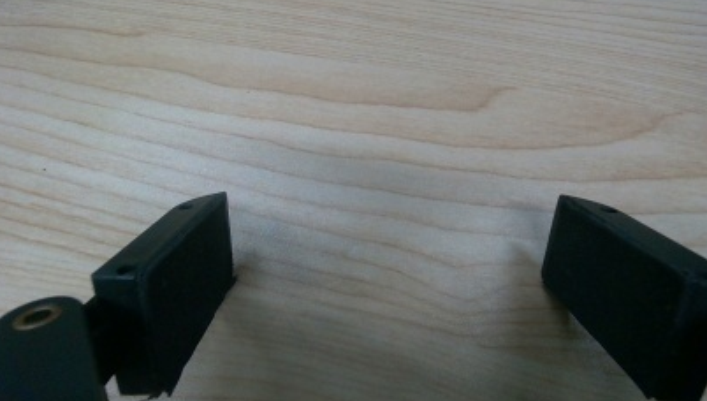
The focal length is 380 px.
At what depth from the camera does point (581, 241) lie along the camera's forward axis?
7.8 cm

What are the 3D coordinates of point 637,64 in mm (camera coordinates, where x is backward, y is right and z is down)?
(-136, 101, -48)

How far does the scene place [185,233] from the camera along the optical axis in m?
0.070

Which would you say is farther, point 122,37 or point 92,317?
point 122,37

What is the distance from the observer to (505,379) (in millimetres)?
90

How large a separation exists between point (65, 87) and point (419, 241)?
13.1 centimetres

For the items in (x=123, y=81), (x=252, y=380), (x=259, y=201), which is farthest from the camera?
(x=123, y=81)

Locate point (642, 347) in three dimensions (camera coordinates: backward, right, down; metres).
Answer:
(-0.065, 0.049, 0.025)

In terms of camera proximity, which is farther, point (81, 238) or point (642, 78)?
point (642, 78)

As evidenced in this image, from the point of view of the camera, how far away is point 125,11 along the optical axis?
0.148 metres

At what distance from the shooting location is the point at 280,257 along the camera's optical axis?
10.3cm

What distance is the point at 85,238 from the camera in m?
0.105

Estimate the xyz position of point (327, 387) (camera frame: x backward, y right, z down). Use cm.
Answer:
(-8.9, -0.6, 4.4)

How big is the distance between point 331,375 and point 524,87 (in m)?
0.110

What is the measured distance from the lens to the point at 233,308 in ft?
0.318

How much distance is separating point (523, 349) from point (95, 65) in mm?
163

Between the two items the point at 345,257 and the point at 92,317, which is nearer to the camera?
the point at 92,317

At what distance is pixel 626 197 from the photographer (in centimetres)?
11.2

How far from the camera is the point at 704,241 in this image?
0.105 meters

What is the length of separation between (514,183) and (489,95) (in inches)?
1.34

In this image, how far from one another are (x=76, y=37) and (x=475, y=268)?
0.536ft

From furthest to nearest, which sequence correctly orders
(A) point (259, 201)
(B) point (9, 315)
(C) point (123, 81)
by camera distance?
(C) point (123, 81) > (A) point (259, 201) > (B) point (9, 315)
